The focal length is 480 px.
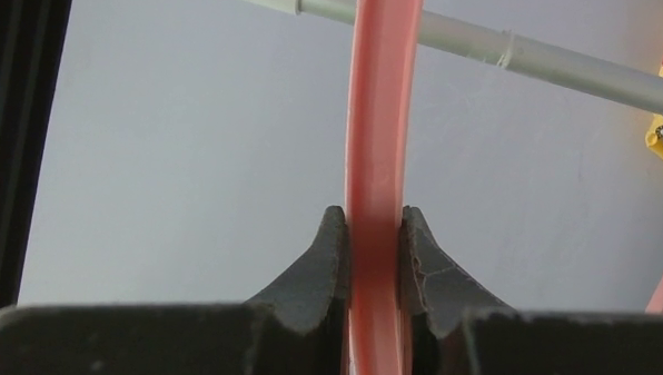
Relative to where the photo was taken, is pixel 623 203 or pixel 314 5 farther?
pixel 623 203

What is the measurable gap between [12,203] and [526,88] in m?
2.423

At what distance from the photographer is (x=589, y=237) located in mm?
681

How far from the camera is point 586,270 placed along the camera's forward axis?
68.9cm

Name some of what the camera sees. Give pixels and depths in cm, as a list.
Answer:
- rail [537, 61]: 27.2 cm

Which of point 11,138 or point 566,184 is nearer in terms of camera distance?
point 566,184

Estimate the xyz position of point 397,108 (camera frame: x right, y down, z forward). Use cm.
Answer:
(1.7, -2.0, 11.9)

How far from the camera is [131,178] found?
2.461ft

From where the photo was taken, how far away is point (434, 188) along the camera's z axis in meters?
0.699

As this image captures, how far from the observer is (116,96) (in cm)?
73.3

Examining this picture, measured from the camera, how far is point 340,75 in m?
0.688

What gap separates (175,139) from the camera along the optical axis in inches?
28.84

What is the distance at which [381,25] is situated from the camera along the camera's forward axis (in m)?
0.113

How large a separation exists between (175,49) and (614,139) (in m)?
0.652

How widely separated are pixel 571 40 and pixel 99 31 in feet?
2.232

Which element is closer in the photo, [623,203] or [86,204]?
[623,203]

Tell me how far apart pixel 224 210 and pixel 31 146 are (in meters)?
2.002

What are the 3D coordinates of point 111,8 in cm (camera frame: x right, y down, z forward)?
(-31.4, -25.9, 71.4)
